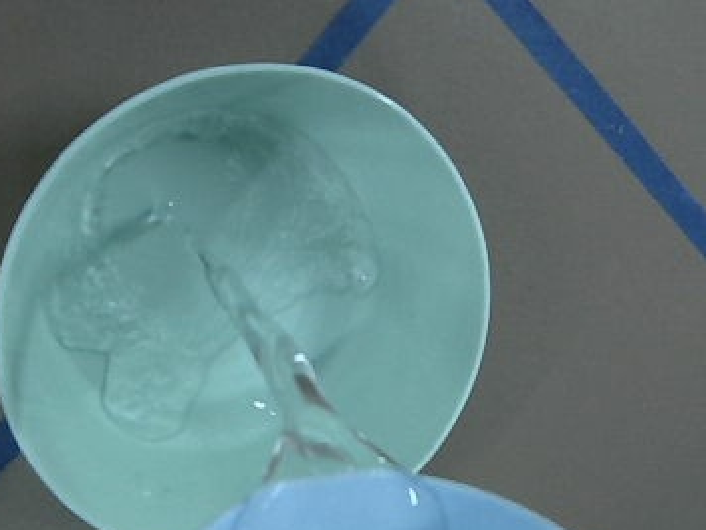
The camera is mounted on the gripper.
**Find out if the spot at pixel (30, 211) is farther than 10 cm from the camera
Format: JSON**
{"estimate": true}

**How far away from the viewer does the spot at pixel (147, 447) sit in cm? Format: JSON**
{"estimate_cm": 24.2}

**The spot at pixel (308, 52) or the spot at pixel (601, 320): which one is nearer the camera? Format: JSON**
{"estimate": "spot at pixel (308, 52)"}

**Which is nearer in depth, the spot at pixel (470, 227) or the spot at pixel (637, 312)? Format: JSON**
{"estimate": "spot at pixel (470, 227)"}

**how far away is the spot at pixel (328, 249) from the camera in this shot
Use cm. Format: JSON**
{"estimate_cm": 25.6}

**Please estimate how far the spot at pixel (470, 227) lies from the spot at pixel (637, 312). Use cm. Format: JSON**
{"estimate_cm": 10.6}

